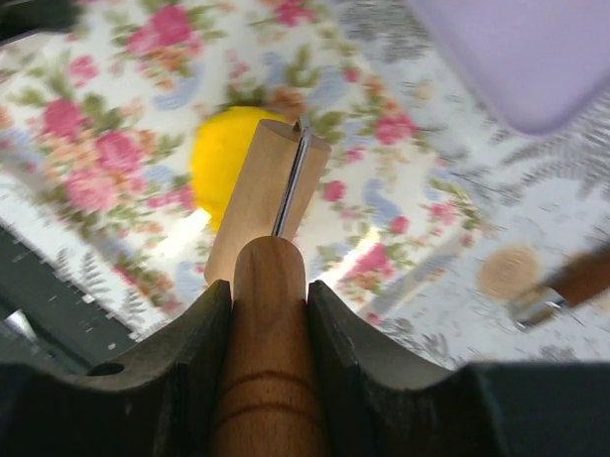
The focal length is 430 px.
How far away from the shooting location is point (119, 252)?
0.296 meters

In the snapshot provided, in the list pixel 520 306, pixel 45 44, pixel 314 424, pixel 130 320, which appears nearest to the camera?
pixel 314 424

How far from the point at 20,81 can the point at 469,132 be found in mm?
296

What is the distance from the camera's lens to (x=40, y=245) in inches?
11.50

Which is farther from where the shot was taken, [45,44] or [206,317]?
[45,44]

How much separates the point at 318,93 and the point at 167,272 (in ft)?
0.535

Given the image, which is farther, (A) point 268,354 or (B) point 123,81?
(B) point 123,81

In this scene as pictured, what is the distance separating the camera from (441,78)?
0.946 ft

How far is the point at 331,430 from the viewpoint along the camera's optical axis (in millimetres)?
75

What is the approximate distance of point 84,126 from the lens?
269mm

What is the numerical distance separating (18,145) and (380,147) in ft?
0.790

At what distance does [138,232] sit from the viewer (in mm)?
294

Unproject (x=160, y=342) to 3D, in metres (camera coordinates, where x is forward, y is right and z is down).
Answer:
(0.088, -0.031, 0.024)

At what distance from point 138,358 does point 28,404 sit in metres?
0.050

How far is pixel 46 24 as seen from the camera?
0.226 meters

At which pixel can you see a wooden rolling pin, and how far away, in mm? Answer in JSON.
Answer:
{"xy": [270, 331], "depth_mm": 113}

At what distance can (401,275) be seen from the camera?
0.325 meters

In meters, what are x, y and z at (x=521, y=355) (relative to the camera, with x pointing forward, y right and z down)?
(0.362, 0.176, 0.104)
